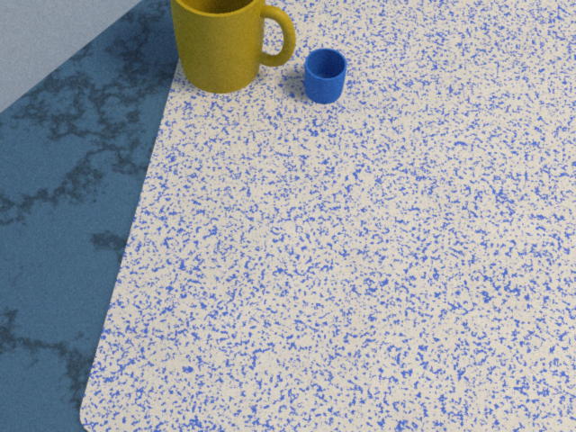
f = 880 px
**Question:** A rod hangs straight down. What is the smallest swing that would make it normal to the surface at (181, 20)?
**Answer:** 89°

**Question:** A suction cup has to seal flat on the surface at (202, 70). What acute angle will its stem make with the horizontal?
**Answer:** 4°

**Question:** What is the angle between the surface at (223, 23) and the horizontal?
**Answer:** 90°

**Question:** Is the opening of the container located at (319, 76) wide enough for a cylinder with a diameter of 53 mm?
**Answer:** no

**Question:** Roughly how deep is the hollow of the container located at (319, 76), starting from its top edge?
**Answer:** 29 mm

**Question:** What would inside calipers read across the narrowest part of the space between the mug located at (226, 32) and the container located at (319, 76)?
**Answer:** 12 mm

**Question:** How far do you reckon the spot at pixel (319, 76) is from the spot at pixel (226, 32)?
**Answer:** 108 mm

